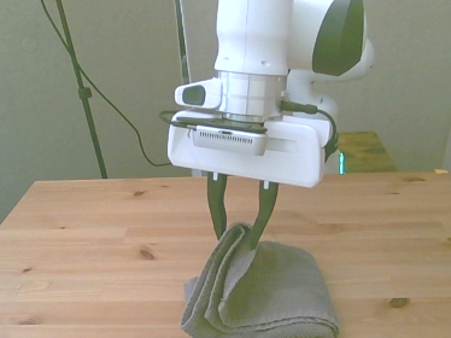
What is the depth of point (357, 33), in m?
0.566
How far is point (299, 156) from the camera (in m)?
0.551
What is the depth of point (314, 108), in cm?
54.3
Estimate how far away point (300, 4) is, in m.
0.570
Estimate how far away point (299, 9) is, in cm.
56.8
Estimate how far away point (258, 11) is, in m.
0.497
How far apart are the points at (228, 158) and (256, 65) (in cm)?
12.0
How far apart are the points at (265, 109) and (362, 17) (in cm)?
17.0
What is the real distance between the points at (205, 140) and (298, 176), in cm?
12.6
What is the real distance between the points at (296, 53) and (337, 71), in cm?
5.8
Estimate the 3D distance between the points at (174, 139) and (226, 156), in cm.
7.3
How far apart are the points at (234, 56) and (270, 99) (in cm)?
6.3
